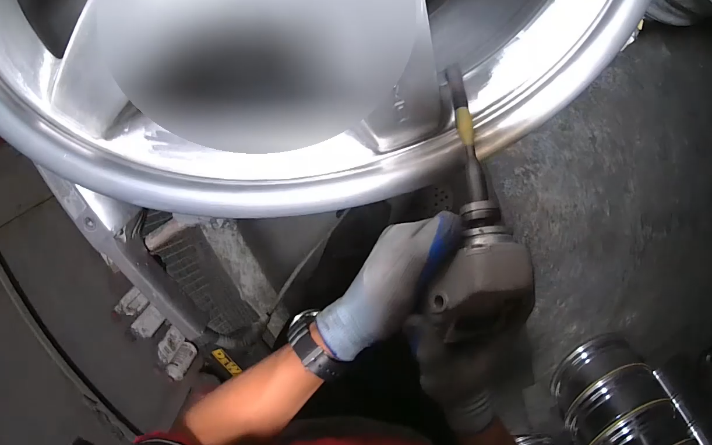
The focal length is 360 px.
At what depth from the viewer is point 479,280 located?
0.689ft

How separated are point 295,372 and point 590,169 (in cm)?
116.6

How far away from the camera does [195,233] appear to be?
4.013 feet

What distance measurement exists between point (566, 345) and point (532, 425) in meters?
0.500

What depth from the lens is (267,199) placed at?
277mm

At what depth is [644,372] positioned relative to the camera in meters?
1.066

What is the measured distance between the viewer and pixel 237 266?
4.094 ft

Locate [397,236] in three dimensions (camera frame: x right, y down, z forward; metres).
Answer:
(0.032, 0.010, 0.277)

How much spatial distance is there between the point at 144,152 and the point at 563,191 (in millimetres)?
1192

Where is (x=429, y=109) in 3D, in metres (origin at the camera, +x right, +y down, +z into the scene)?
(0.055, -0.085, 0.257)

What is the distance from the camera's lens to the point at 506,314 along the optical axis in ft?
0.837

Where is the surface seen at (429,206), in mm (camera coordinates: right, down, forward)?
(228, -51, 1101)

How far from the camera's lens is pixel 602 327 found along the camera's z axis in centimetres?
121.1

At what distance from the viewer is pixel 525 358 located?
4.194 feet

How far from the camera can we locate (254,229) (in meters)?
1.198
